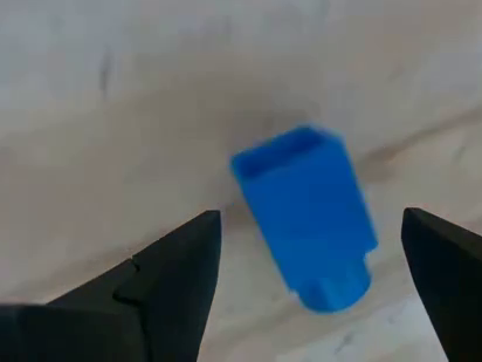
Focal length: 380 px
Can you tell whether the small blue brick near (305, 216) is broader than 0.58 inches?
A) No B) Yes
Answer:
B
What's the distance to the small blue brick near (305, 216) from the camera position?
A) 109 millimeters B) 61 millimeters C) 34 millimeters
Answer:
A
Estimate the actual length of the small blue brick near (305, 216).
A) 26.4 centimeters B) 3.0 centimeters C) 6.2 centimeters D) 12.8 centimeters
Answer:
C
